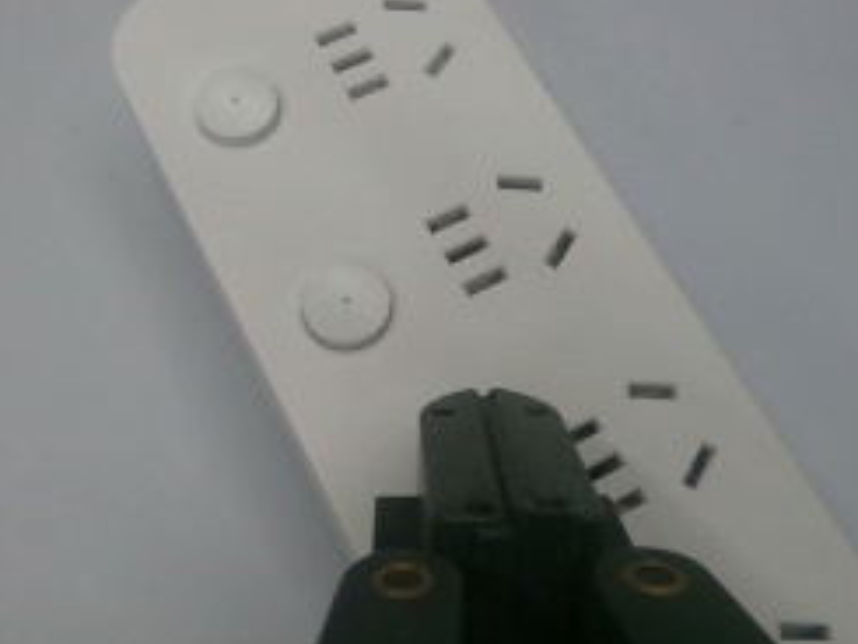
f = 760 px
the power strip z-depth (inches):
5
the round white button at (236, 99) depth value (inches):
5
